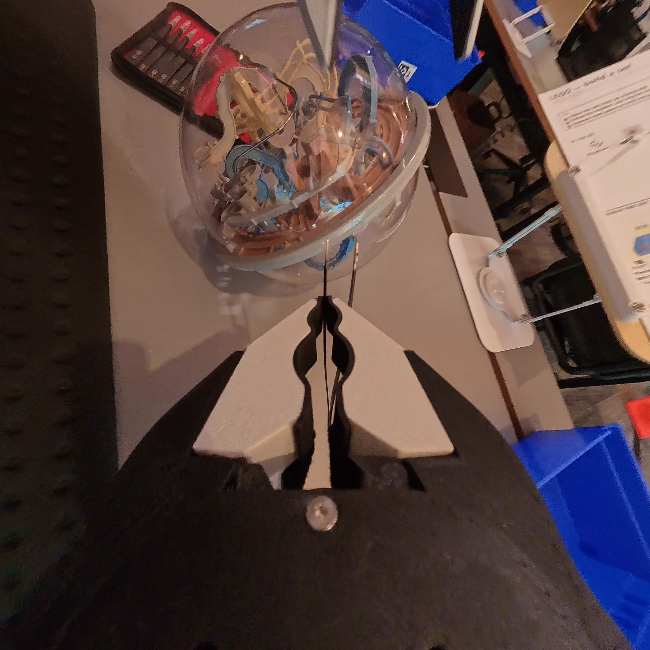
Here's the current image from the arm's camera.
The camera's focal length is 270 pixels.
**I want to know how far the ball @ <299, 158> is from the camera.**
15.6 cm

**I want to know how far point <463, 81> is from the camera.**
210.9 cm

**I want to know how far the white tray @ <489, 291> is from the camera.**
48.9 cm

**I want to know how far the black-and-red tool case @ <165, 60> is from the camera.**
32.6 cm

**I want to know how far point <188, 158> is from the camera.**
19.1 cm

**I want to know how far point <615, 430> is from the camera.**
37.1 cm

